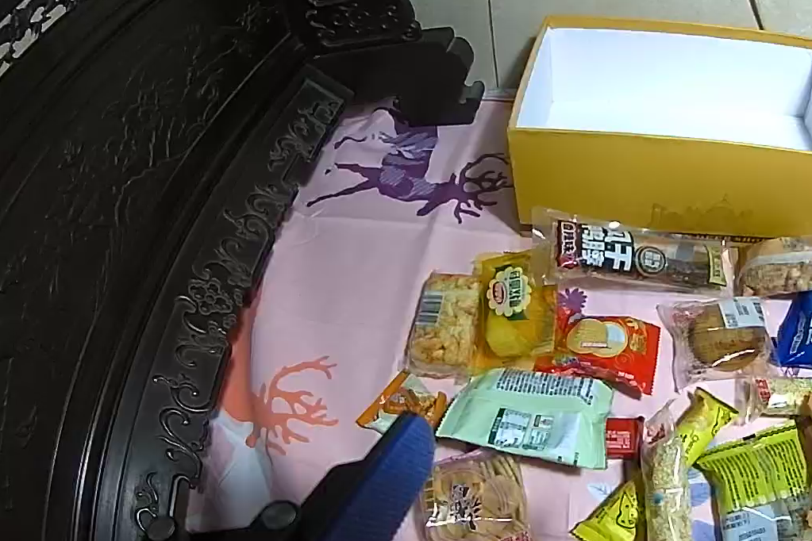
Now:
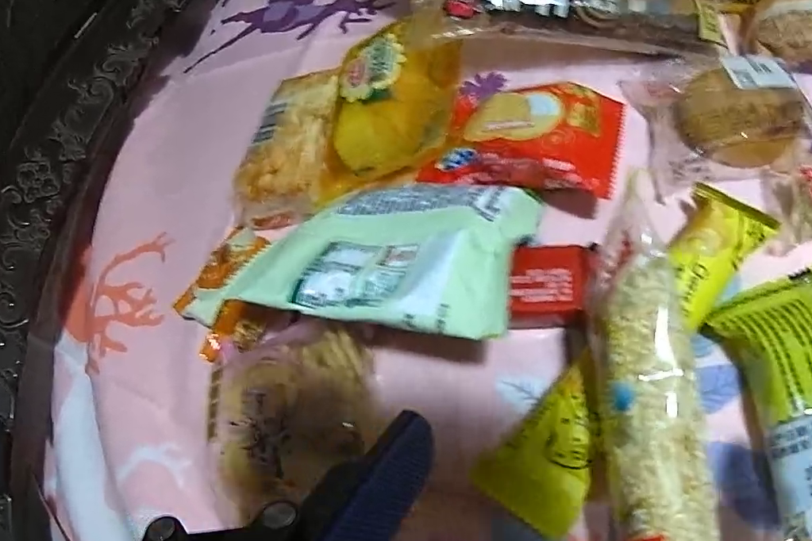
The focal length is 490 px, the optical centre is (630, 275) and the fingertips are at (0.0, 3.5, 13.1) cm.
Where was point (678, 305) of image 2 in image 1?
[684, 460]
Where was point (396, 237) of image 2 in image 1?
[540, 410]
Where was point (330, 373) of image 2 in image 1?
[503, 478]
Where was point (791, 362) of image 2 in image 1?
[735, 485]
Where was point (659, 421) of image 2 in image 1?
[672, 508]
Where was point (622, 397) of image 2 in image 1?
[657, 498]
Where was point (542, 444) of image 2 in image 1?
[614, 516]
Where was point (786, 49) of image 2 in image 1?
[762, 290]
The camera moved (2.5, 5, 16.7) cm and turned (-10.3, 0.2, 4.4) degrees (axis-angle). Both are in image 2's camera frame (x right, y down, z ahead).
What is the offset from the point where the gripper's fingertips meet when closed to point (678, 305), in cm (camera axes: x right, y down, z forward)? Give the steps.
In image 1: (684, 460)
Lens distortion: too large to triangulate
Estimated depth ≈ 13.3 cm
Right of the camera = (x − centre x) × depth / focal length = (678 − 630) × 13.3 / 490 = 1.3 cm
Down from the camera = (y − centre y) × depth / focal length = (305 − 275) × 13.3 / 490 = 0.8 cm
From the fingertips = (right, down, depth) − fingertips = (1.3, 0.8, 13.3) − (0.0, 3.5, 13.1) = (1.3, -2.7, 0.2) cm
Between the fingers? no
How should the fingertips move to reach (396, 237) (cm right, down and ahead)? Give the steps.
In image 1: (540, 410)
Lens distortion: too large to triangulate
Estimated depth ≈ 15.4 cm
Right of the camera ≈ -8.0 cm
Down from the camera ≈ -1.3 cm
From the fingertips = (right, down, depth) − fingertips = (-8.0, -1.3, 15.4) − (0.0, 3.5, 13.1) = (-8.0, -4.8, 2.3) cm
Between the fingers? no
